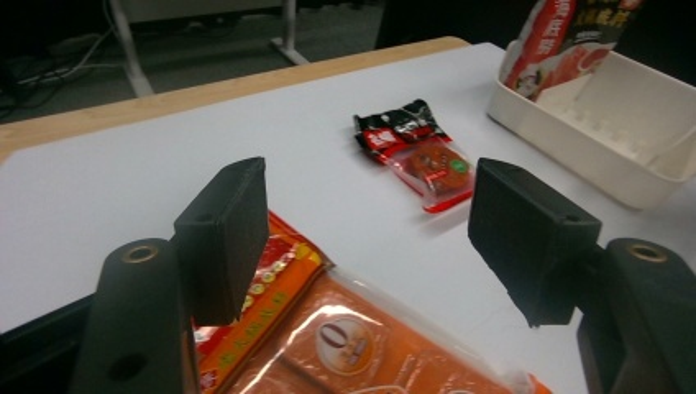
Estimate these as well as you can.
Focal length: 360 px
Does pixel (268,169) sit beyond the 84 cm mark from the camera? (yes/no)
No
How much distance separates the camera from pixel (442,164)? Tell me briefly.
Close to 35.5 cm.
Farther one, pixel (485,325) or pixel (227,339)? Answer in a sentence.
Pixel (485,325) is more distant.
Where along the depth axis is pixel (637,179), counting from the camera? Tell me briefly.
Approximately 35.4 cm.
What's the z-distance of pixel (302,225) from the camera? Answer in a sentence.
It's 30.6 cm away.
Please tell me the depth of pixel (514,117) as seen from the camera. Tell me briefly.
Close to 43.8 cm.
